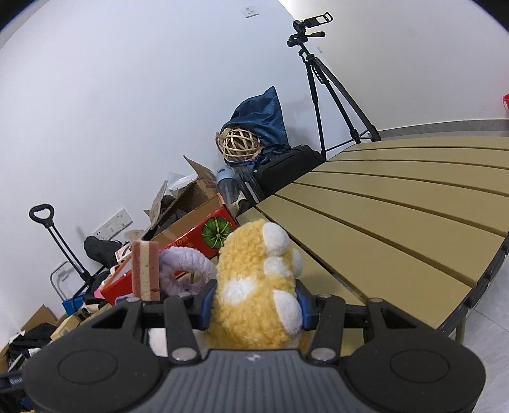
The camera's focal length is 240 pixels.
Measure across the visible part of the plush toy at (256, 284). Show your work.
Real size ≈ 3.9 cm
Edge pixels: (217, 284), (295, 284)
Apparent size = 295 - 217 = 78 px
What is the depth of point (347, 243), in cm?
24.0
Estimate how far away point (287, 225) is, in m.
0.38
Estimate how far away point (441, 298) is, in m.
0.12
